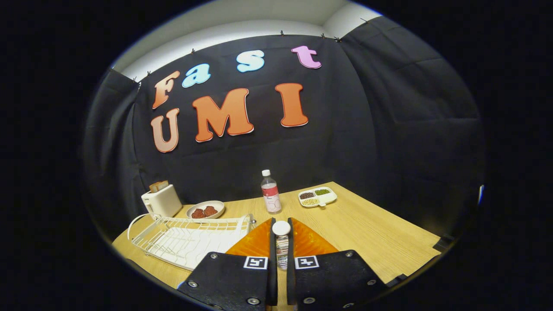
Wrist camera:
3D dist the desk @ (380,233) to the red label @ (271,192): 14.7in
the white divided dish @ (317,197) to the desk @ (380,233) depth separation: 11.0in
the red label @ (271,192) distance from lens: 18.3in
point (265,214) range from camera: 19.3in
